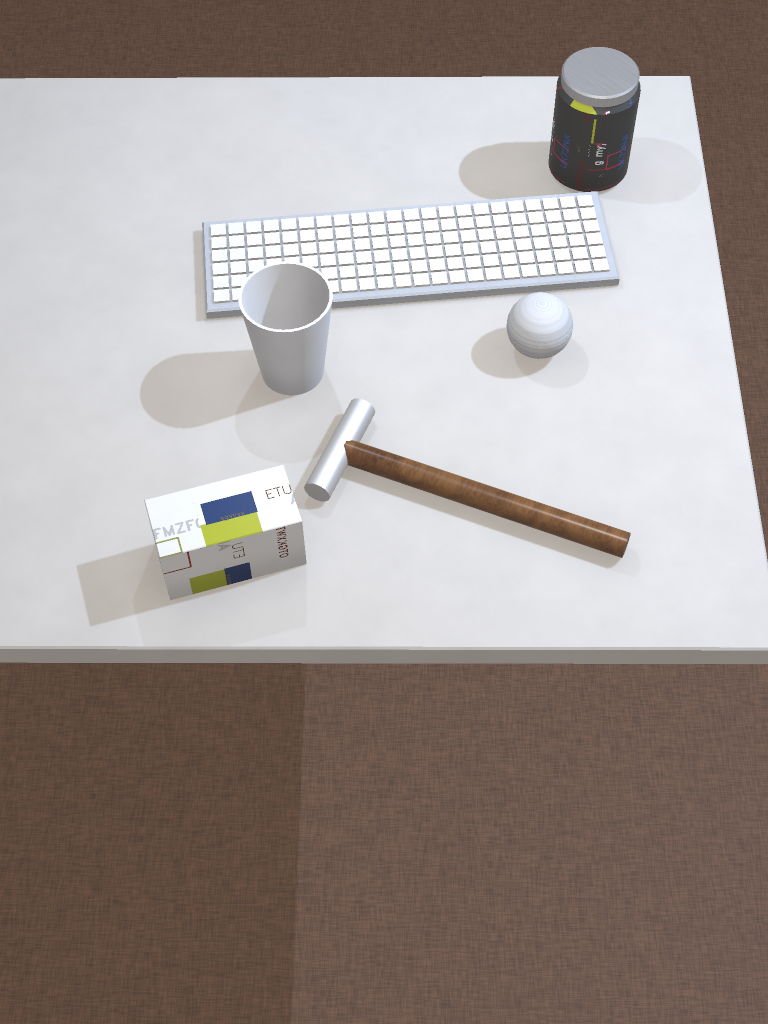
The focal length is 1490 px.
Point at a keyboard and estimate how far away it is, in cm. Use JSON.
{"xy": [420, 250], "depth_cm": 158.1}
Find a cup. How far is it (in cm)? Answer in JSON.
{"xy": [287, 308], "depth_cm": 148.7}
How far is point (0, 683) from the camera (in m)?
2.236
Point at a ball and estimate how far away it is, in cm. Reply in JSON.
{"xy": [539, 325], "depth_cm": 146.7}
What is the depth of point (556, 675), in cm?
223.4
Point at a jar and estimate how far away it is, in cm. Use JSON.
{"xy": [594, 119], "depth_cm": 155.8}
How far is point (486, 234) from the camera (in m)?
1.593
